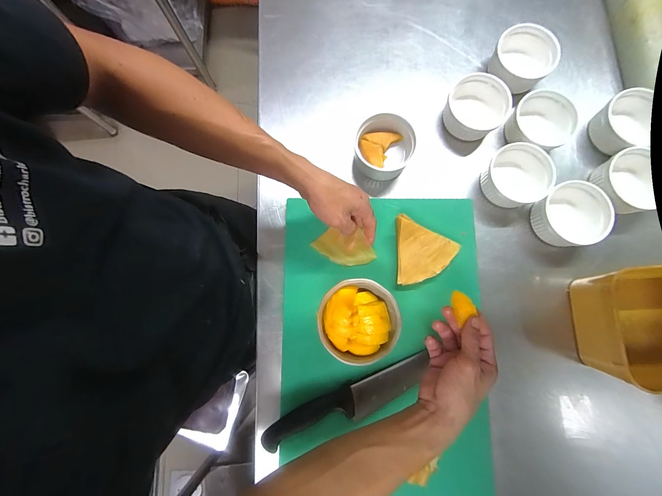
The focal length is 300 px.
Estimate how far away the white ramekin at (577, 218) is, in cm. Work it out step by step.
Edges: (529, 213), (615, 213)
Real span ≈ 13.6 cm
Span in the image = 615 − 529 = 86 px
Distance from the camera = focal length × real span / span in the image = 300 × 13.6 / 86 = 47.4 cm
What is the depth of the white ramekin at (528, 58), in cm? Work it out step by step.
Edges: (547, 29), (502, 80)
Real span ≈ 11.9 cm
Span in the image = √((547 − 502)² + (80 − 29)²) = 68 px
Distance from the camera = focal length × real span / span in the image = 300 × 11.9 / 68 = 52.5 cm
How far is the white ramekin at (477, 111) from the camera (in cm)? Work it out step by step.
Edges: (443, 109), (512, 109)
Real span ≈ 11.8 cm
Span in the image = 512 − 443 = 69 px
Distance from the camera = focal length × real span / span in the image = 300 × 11.8 / 69 = 51.3 cm
